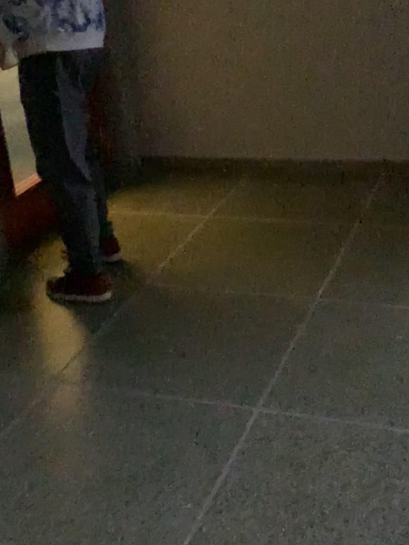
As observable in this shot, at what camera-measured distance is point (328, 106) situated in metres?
4.26

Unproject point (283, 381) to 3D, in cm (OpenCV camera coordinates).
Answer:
(24, 33, 262)

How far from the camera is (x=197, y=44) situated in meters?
4.36

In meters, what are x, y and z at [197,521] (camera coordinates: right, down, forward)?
(-0.02, 0.59, 2.07)

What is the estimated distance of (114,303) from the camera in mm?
3200

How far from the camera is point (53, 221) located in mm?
3824

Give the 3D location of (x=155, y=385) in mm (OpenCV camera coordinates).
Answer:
(-147, 343, 2659)

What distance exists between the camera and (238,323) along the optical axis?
9.79ft

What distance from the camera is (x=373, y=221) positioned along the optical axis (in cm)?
376

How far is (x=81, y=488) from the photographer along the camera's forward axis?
2.22m

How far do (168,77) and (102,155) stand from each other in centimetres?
71

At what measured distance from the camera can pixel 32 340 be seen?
9.84 feet

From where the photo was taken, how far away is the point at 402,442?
2.30 m

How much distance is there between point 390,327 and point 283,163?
1750 mm
